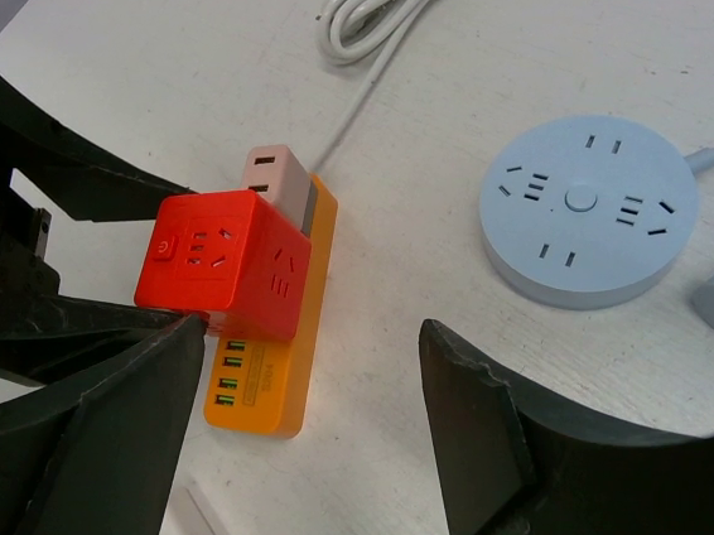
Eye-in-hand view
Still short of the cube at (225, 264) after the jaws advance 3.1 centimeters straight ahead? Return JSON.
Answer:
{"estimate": true}
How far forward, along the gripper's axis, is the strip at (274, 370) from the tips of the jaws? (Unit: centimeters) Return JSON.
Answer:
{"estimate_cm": 5}
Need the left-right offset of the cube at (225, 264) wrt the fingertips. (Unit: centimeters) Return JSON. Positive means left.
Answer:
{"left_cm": 4}
